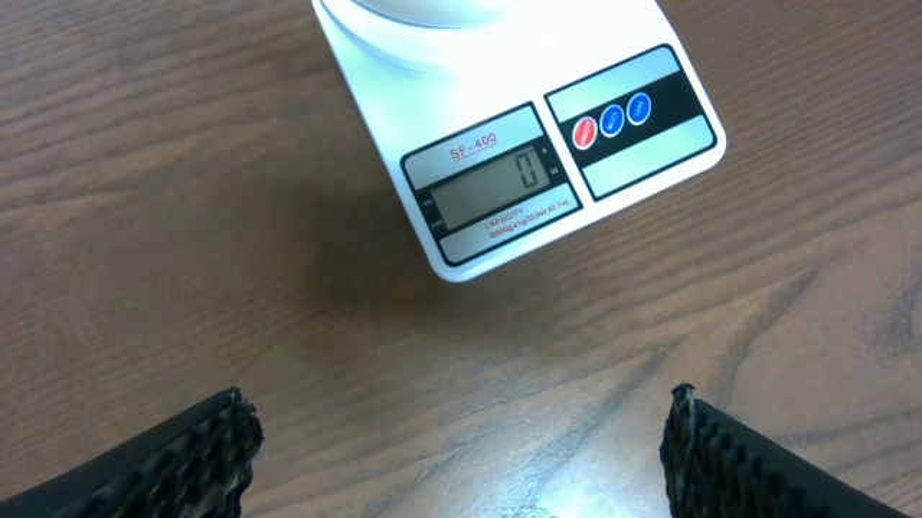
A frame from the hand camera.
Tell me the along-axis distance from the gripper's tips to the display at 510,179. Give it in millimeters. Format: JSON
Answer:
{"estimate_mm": 136}
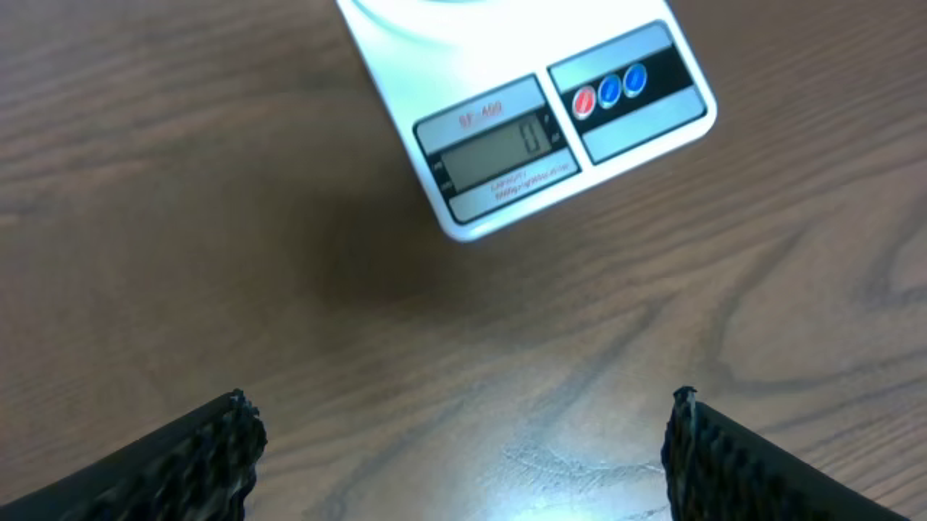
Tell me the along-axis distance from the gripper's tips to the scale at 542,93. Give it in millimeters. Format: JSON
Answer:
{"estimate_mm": 174}
